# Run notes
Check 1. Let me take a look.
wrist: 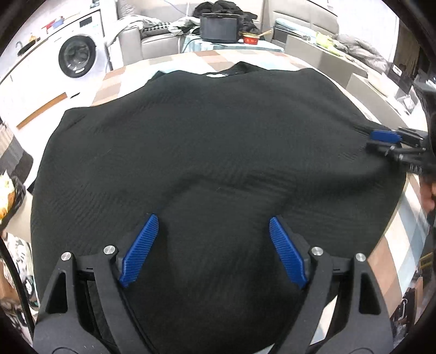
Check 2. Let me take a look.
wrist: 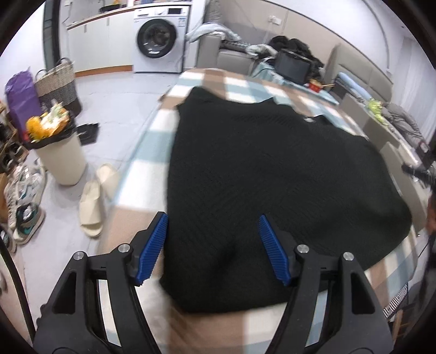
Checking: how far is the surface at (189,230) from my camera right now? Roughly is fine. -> 13 centimeters.
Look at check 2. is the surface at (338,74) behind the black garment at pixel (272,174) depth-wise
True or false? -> True.
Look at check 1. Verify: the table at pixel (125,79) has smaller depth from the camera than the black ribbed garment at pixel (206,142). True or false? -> False.
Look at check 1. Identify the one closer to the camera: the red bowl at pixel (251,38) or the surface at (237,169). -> The surface at (237,169).
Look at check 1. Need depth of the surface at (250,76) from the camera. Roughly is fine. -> 30 centimeters.
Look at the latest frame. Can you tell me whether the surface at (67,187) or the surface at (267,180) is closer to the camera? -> The surface at (267,180).
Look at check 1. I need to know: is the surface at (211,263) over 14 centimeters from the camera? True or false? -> False.
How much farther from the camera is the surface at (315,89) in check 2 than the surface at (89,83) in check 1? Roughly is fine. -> 73 centimeters.
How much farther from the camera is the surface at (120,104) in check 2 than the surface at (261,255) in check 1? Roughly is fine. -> 121 centimeters.
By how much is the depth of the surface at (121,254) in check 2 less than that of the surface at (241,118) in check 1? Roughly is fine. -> 14 centimeters.
